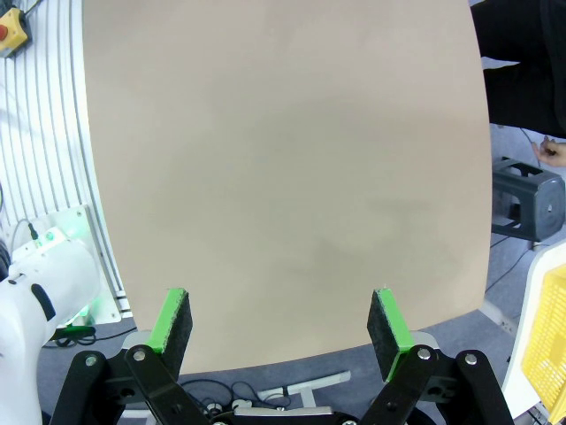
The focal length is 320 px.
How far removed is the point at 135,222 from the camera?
40.3 centimetres

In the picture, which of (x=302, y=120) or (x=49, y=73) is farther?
(x=49, y=73)

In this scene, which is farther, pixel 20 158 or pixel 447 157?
pixel 20 158

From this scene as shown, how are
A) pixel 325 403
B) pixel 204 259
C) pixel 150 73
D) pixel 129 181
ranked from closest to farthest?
pixel 150 73
pixel 129 181
pixel 204 259
pixel 325 403

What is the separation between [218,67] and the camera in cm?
37.3

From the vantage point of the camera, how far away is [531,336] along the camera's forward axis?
56.1 cm

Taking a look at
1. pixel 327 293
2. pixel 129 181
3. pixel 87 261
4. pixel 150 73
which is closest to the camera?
pixel 150 73

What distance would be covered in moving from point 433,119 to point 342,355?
4.845 feet

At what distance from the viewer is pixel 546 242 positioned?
1564mm

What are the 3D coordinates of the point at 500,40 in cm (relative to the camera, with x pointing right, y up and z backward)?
(56.3, 46.6, -60.3)

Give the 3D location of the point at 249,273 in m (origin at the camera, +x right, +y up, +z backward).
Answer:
(-0.049, -0.075, -0.440)

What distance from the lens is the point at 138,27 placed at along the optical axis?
1.126 feet

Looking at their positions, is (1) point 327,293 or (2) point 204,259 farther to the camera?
(1) point 327,293

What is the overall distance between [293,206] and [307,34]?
0.23 meters

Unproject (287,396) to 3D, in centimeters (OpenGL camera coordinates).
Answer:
(1.5, -98.1, -158.9)

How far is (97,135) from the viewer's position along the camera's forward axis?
14.57 inches

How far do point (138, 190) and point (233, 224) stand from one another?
0.14 meters

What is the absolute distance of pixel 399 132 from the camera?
42.0 cm

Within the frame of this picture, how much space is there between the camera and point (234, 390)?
1573 millimetres

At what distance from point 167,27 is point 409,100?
347 mm

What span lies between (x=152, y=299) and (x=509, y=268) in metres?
1.94

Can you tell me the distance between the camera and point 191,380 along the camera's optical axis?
59.73 inches

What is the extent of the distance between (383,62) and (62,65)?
564mm
